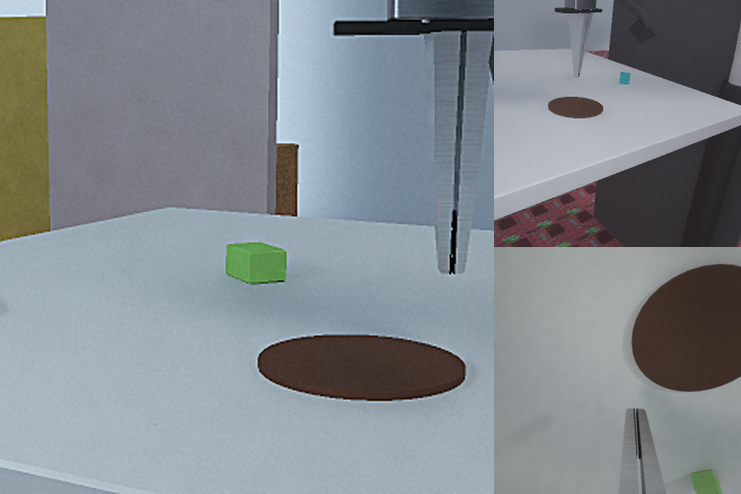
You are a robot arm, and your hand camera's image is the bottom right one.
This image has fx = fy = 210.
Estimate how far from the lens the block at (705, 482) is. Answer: Depth: 10.4 inches.
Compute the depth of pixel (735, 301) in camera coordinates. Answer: Roughly 5.0 inches.
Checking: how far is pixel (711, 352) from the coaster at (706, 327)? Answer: They're about 0.8 inches apart.
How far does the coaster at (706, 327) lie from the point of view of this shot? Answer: That's 5.5 inches.
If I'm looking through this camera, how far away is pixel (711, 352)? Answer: 6.0 inches from the camera.
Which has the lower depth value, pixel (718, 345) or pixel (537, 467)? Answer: That's pixel (718, 345).
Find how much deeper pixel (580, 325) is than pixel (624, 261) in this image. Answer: 1.1 inches.
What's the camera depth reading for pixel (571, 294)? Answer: About 5.2 inches from the camera.
